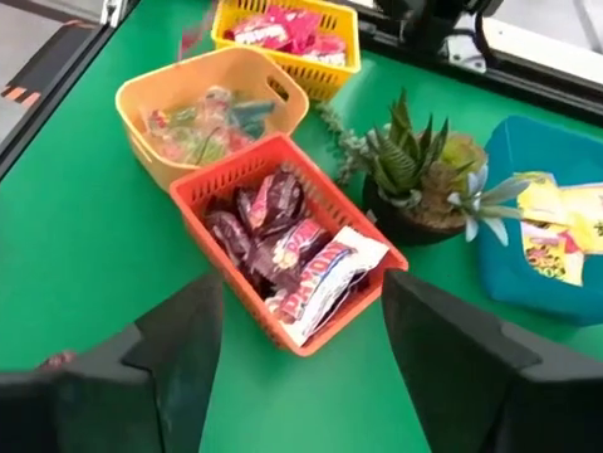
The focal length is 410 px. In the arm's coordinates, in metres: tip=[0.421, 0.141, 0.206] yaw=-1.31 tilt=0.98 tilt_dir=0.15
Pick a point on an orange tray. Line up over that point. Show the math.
Orange tray: at (200, 190)
Going straight down, the gripper lands at: (226, 423)
Error right in the image: about -0.034 m
Error up in the image: about 0.157 m
Image right, in the arm's axes = (cos(yaw), sin(yaw)) = (cos(-1.31), sin(-1.31)) = (0.258, -0.966)
Image up, in the arm's axes = (-sin(yaw), cos(yaw)) = (0.966, 0.258)
Move = error right * image right + error up * image up = -0.034 * (0.258, -0.966) + 0.157 * (0.966, 0.258) = (0.143, 0.073) m
Target = tip + move = (0.421, 0.141) + (0.143, 0.073) = (0.564, 0.214) m
Length of the move = sqrt(0.143^2 + 0.073^2) = 0.161 m
Lined up before moving (within 0.02 m)? 0.161 >= 0.02, so no
